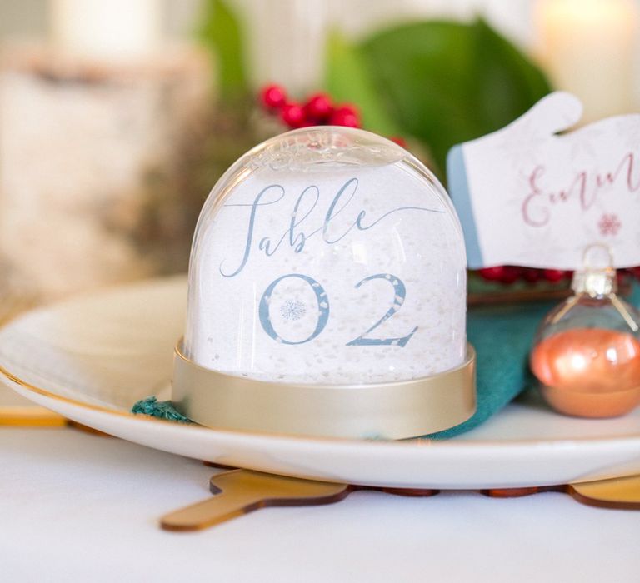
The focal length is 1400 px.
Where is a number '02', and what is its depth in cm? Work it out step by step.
Position in the image: (325, 311)
Edge pixels: (258, 308), (417, 326)
Size in the image = sqrt((417 - 258)^2 + (326 - 308)^2) = 160 px
Physical size ≈ 4.5 cm
Distance = focal length * physical size / size in the image = 1400 * 4.5 / 160 = 39.4 cm
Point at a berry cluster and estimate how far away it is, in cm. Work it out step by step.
Position in the image: (308, 109)
Edge pixels: (260, 100), (359, 120)
Size in the image = sqrt((359 - 260)^2 + (120 - 100)^2) = 101 px
Physical size ≈ 3.7 cm
Distance = focal length * physical size / size in the image = 1400 * 3.7 / 101 = 51.3 cm
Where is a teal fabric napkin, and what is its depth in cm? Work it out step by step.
Position in the image: (499, 357)
Edge pixels: (467, 431), (519, 304)
Size in the image = sqrt((519 - 467)^2 + (431 - 304)^2) = 137 px
Physical size ≈ 4.7 cm
Distance = focal length * physical size / size in the image = 1400 * 4.7 / 137 = 48.0 cm
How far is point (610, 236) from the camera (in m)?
0.473
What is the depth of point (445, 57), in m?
0.759
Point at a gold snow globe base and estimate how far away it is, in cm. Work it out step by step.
Position in the image: (326, 402)
Edge pixels: (173, 400), (473, 407)
Size in the image = sqrt((473 - 173)^2 + (407 - 400)^2) = 300 px
Physical size ≈ 8.5 cm
Distance = focal length * physical size / size in the image = 1400 * 8.5 / 300 = 39.7 cm
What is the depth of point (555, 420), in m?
0.453
